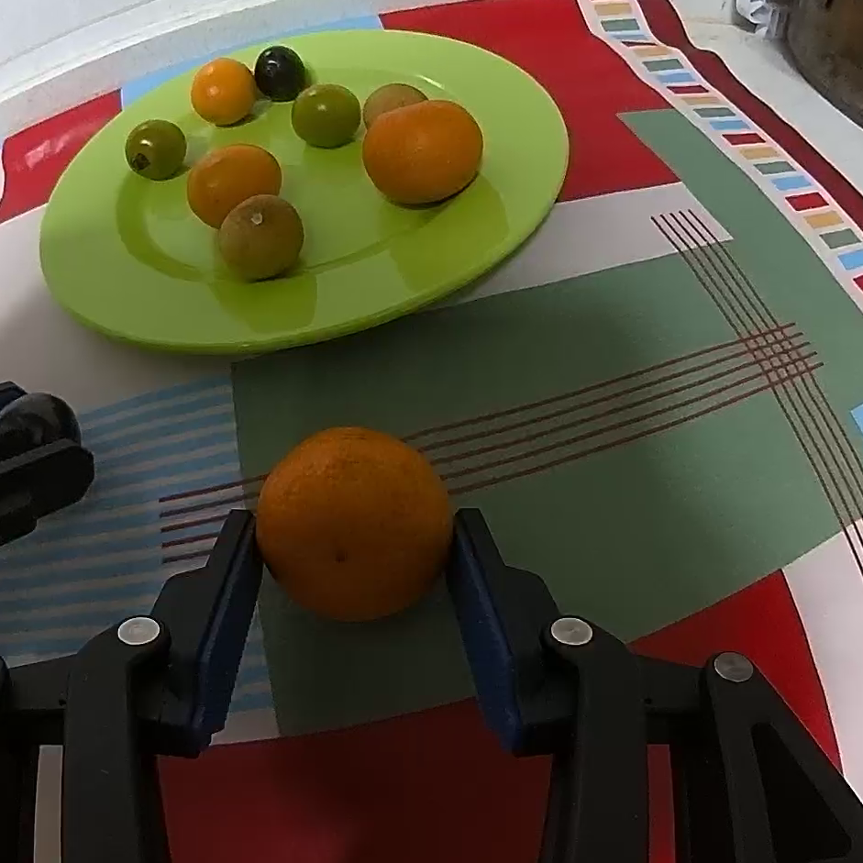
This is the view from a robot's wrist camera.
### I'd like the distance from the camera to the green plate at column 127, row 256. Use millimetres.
199

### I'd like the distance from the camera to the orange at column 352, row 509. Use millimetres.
101

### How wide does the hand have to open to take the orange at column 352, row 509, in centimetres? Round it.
4

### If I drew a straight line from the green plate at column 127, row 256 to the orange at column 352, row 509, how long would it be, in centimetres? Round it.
15

